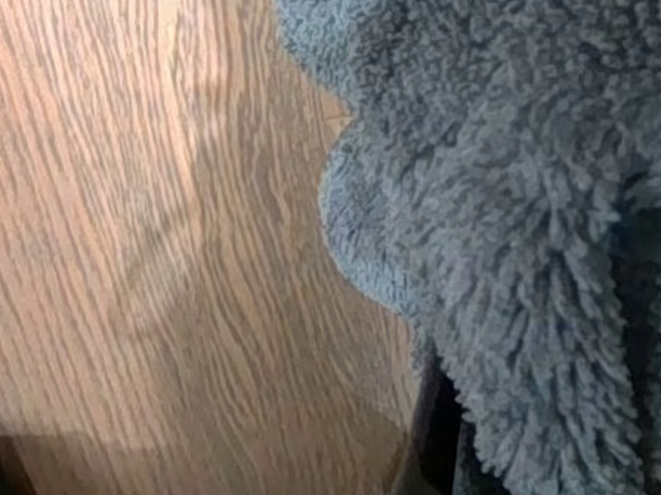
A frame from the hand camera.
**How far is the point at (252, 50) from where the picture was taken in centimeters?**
46.2 cm

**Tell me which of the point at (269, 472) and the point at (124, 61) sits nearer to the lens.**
the point at (124, 61)

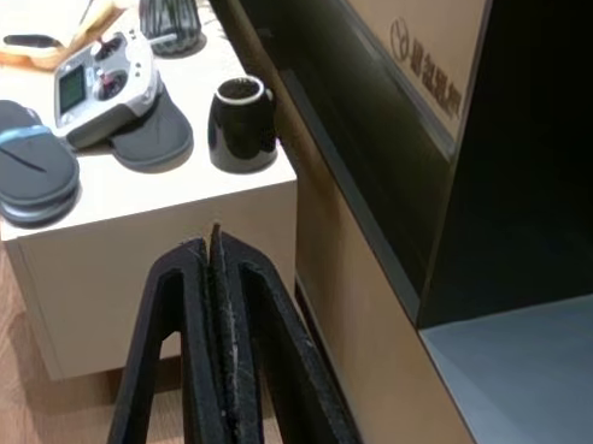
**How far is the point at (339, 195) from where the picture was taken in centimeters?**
105.0 cm

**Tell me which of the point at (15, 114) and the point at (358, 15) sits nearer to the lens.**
the point at (358, 15)

